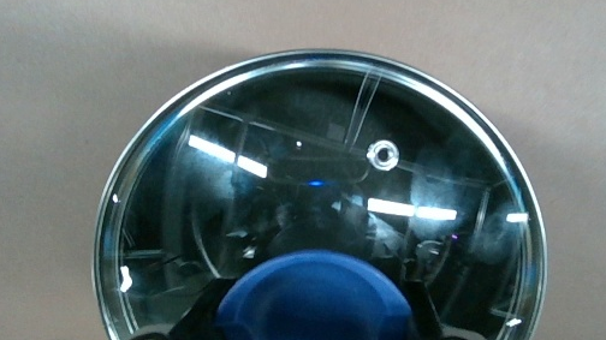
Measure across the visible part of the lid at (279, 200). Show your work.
Actual span ≈ 16.5 cm
Endpoints: (103, 193), (539, 212)
Span in pixels = sqrt((539 - 103)^2 + (212 - 193)^2) = 436 px
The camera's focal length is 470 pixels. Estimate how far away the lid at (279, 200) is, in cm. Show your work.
Depth = focal length * actual span / span in pixels = 470 * 16.5 / 436 = 17.8 cm
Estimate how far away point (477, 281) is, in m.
0.188
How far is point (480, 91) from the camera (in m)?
0.257
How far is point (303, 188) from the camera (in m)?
0.194
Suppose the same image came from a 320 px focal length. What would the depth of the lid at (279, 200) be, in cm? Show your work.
Depth = focal length * actual span / span in pixels = 320 * 16.5 / 436 = 12.1 cm
